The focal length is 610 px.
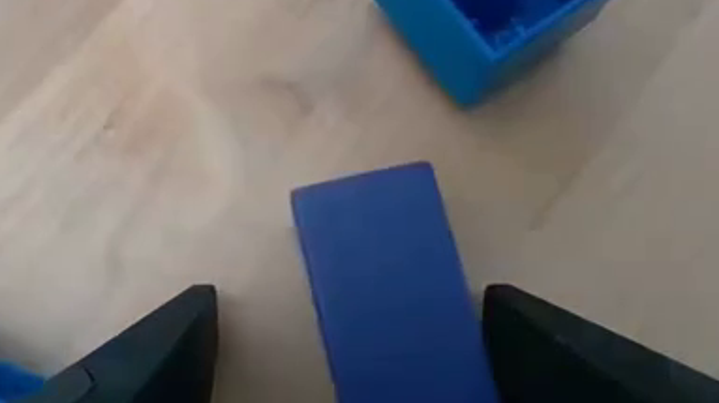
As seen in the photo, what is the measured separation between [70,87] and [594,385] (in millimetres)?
104

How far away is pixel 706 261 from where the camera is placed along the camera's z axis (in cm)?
11.7

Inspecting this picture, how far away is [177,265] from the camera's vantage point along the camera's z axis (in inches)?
4.27

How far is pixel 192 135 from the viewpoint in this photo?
115 millimetres

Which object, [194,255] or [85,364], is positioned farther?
[194,255]

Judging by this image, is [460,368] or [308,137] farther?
[308,137]

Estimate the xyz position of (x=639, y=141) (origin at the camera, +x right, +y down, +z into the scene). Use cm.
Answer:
(5.2, -1.1, 12.1)

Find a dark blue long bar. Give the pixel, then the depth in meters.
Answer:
(406, 358), 0.095 meters

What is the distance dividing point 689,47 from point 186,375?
0.113 m

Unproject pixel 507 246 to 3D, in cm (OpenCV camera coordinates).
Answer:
(2.6, 0.8, 11.4)

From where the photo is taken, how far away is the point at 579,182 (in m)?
0.118

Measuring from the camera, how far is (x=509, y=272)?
113mm

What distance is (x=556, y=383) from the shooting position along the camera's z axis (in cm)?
8.2

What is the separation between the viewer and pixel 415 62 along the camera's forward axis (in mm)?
122

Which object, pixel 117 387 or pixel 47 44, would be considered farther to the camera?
pixel 47 44

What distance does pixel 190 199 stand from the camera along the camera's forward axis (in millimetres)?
112

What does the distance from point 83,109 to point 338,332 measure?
67 mm

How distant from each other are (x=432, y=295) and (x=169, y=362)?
0.043m
